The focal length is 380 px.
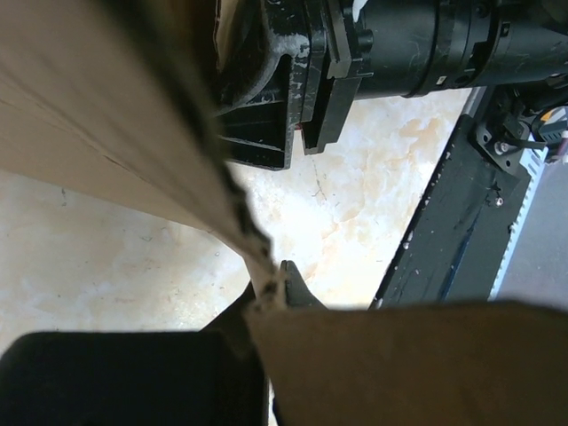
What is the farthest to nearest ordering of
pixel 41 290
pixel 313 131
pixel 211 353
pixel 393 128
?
pixel 393 128, pixel 41 290, pixel 313 131, pixel 211 353

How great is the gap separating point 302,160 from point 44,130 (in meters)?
0.17

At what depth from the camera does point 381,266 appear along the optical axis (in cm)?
32.2

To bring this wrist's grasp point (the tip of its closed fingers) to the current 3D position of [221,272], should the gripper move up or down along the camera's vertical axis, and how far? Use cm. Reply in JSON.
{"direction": "down", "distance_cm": 2.1}

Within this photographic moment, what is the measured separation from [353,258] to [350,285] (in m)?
0.02

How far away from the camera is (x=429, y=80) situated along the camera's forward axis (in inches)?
6.17

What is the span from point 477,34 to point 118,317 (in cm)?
23.1

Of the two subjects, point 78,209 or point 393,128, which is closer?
point 78,209

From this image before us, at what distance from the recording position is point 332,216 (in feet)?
0.99

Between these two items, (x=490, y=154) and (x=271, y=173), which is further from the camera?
(x=490, y=154)

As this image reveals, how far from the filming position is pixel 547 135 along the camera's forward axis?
1.388 feet

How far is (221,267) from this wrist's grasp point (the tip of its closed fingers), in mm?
117

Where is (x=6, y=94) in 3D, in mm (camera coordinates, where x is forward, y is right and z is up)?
(197, -146, 62)

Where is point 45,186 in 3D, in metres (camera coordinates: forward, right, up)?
(0.210, -0.133, 0.015)

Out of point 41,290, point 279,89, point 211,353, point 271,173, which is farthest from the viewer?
point 271,173

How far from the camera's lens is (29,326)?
0.20 meters

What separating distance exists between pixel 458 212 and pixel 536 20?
0.824 ft

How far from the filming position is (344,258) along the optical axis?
1.001ft

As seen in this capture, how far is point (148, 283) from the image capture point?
235mm

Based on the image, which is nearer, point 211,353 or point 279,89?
point 211,353

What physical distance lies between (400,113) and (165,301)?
0.25m

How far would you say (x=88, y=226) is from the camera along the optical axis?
0.721 ft

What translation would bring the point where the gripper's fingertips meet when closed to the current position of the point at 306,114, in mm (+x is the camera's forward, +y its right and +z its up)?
(6, 11, 59)

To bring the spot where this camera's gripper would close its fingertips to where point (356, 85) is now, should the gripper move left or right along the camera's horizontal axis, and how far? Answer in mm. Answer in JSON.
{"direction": "right", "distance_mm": 28}

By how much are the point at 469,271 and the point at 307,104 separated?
29.1 centimetres

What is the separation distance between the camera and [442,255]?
1.159ft

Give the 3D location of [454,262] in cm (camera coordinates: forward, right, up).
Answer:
(36.0, 16.0, -4.6)
